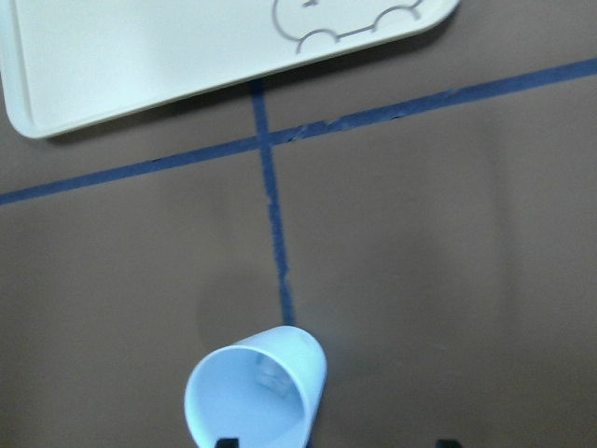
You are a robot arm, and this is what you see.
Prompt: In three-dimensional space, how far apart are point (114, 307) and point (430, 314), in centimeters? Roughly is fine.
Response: About 26 centimeters.

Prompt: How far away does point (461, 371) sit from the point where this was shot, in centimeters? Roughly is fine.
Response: About 29 centimeters.

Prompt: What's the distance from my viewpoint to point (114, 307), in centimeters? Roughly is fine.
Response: About 37 centimeters.

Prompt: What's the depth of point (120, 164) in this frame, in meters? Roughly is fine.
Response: About 0.36 meters.

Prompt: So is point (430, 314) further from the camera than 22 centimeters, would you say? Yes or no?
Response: Yes.

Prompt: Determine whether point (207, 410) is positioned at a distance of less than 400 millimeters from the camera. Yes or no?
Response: Yes.

